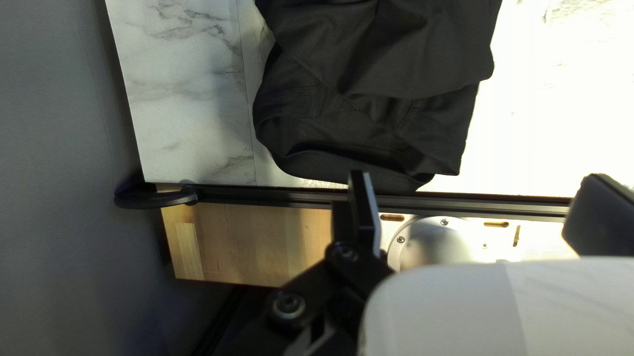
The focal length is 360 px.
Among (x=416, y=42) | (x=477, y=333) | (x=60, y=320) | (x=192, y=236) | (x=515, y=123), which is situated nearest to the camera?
(x=477, y=333)

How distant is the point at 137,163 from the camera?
0.481 m

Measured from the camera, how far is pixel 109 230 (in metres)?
0.467

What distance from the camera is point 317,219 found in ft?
1.531

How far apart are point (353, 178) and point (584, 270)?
0.244ft

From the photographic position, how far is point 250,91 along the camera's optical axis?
411 millimetres

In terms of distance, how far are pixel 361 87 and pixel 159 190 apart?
0.314 m

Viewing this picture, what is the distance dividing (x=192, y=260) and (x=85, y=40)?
0.316 meters

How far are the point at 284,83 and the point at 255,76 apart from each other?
0.222ft

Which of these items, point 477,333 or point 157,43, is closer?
point 477,333

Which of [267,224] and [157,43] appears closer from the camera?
[157,43]

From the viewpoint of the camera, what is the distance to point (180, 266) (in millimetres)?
541

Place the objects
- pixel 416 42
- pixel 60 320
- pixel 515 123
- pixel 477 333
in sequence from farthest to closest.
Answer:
pixel 60 320, pixel 515 123, pixel 416 42, pixel 477 333

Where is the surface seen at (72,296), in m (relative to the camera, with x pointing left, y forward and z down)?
(0.289, 0.419, 0.129)

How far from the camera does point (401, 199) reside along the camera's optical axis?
420mm

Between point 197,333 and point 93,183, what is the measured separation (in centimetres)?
38.2

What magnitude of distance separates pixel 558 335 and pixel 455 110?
0.321 meters

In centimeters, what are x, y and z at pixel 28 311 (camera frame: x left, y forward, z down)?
(30.2, 37.1, 13.1)

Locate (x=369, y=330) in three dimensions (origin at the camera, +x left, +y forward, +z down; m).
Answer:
(-0.010, 0.069, 0.028)

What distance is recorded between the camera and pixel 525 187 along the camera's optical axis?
39.6 centimetres

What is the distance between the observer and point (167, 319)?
59.3cm

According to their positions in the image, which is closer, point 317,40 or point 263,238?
point 317,40

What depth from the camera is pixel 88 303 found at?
0.441 meters
